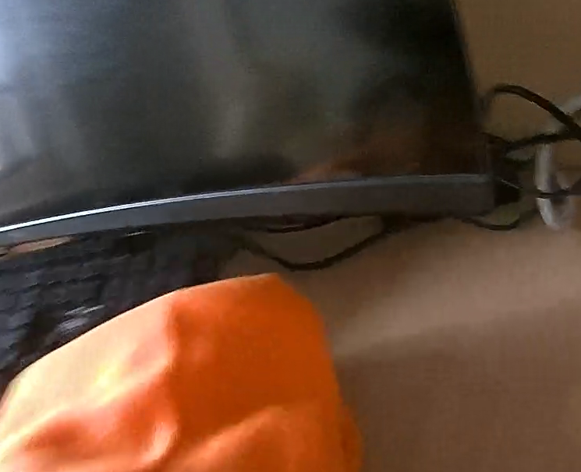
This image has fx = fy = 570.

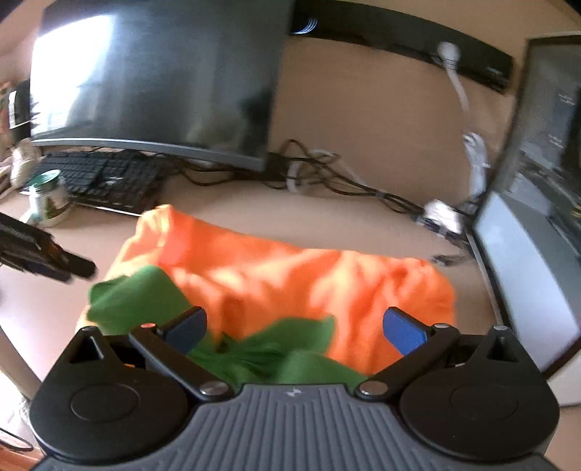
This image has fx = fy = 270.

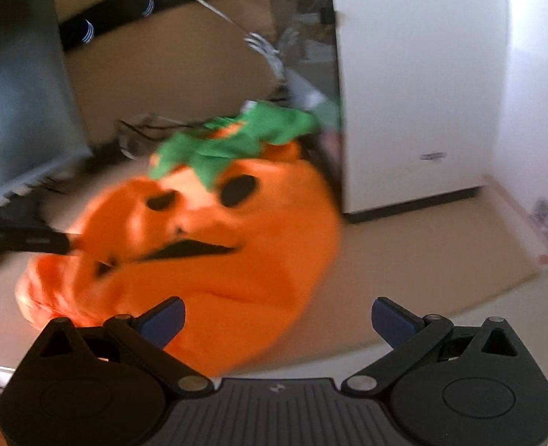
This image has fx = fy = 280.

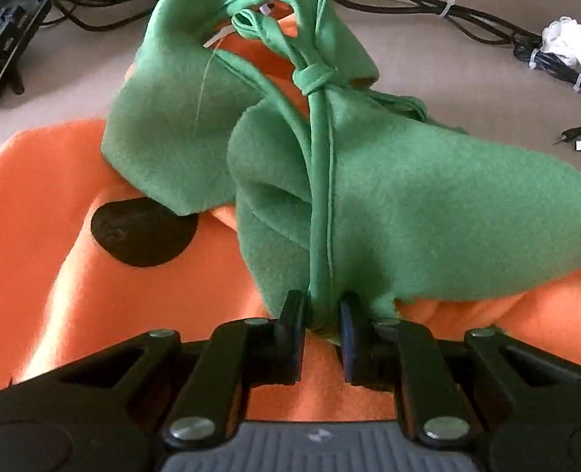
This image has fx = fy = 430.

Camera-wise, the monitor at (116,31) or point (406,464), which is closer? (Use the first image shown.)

point (406,464)

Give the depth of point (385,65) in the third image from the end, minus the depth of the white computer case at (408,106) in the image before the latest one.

166 millimeters

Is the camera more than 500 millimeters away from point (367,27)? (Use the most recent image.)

no

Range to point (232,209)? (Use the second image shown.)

422 millimeters

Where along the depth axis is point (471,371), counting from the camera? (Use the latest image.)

79 millimeters

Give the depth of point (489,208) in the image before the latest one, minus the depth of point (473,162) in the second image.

-131 millimeters

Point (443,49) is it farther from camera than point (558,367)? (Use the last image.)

yes

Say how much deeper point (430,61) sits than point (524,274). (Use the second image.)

83 millimeters

